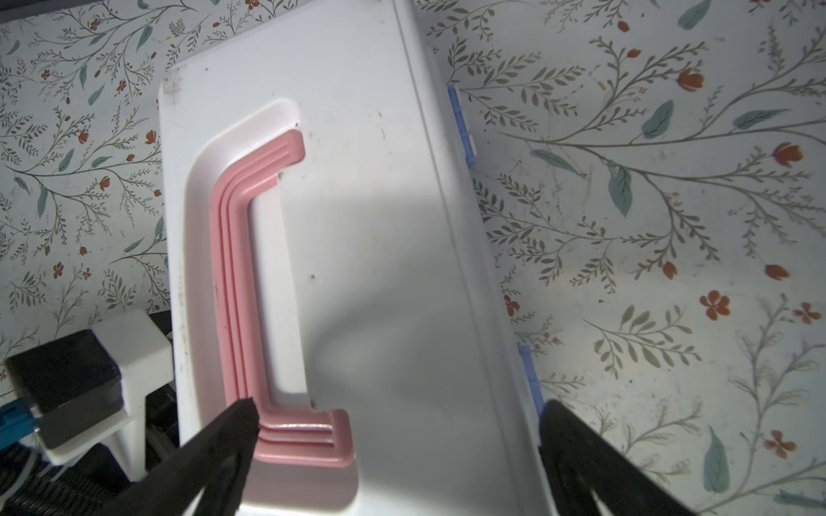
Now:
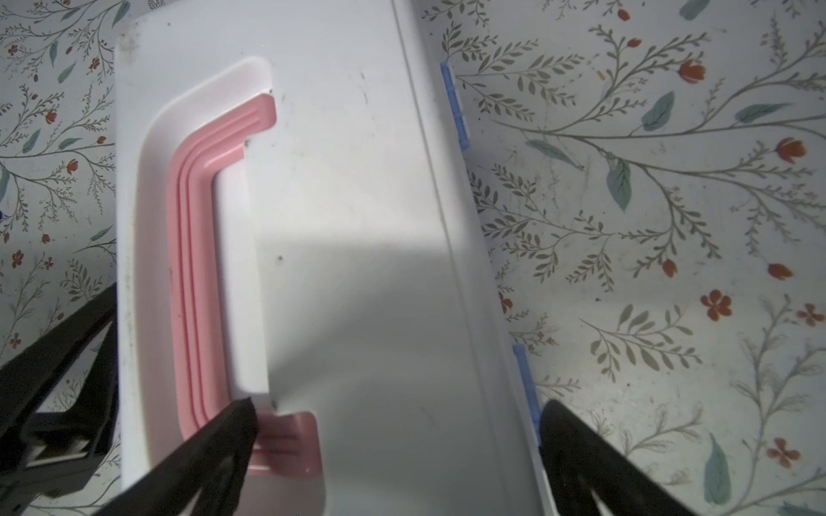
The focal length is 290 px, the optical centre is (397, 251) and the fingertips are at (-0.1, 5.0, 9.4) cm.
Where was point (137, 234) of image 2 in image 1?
[187, 257]
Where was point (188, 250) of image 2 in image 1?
[231, 270]
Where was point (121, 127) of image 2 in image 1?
[167, 161]
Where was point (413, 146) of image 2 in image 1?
[427, 179]
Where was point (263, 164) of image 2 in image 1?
[296, 194]
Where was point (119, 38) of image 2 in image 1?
[163, 80]
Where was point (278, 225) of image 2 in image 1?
[310, 248]
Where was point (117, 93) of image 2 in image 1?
[162, 131]
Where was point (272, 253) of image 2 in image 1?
[306, 272]
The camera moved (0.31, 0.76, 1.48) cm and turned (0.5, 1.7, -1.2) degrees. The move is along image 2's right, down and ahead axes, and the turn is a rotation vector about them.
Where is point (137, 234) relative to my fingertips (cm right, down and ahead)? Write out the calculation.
Same point in image 1: (187, 257)
Lens distortion: small
Without the rotation = (187, 257) rotated by (-0.5, -1.7, 1.2) degrees = (173, 255)
Disparity in x = 173 − 137 = 36 px
Pixels from centre = 173 − 397 = -224 px
Depth = (focal length × move right − pixels from centre × move ahead) ÷ disparity = (290 × 0.31 − (-224) × 1.48) ÷ 36 = (89.9 − (-331.52)) ÷ 36 = 421.42 ÷ 36 = 11.7 cm
Right of the camera = (x − centre x) × depth ÷ focal length = (137 − 397) × 11.7 ÷ 290 = -10.5 cm
Down from the camera = (y − centre y) × depth ÷ focal length = (234 − 251) × 11.7 ÷ 290 = -0.7 cm
From the fingertips = (right, down, depth) − fingertips = (-10.5, -0.7, 11.7) − (-0.1, 5.0, 9.4) = (-10.4, -5.7, 2.3) cm
Would closing now pinch that exact spot? no
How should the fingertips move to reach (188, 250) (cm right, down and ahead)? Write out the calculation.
Same point in image 1: (231, 270)
Lens distortion: small
Without the rotation = (231, 270) rotated by (-0.5, -1.7, 1.2) degrees = (219, 269)
Disparity in x = 219 − 188 = 31 px
Pixels from centre = 219 − 397 = -178 px
Depth = (focal length × move right − pixels from centre × move ahead) ÷ disparity = (290 × 0.31 − (-178) × 1.48) ÷ 31 = (89.9 − (-263.44)) ÷ 31 = 353.34 ÷ 31 = 11.4 cm
Right of the camera = (x − centre x) × depth ÷ focal length = (188 − 397) × 11.4 ÷ 290 = -8.2 cm
Down from the camera = (y − centre y) × depth ÷ focal length = (250 − 251) × 11.4 ÷ 290 = 0.0 cm
From the fingertips = (right, down, depth) − fingertips = (-8.2, 0.0, 11.4) − (-0.1, 5.0, 9.4) = (-8.1, -5.0, 2.0) cm
Would closing now pinch that exact spot? no
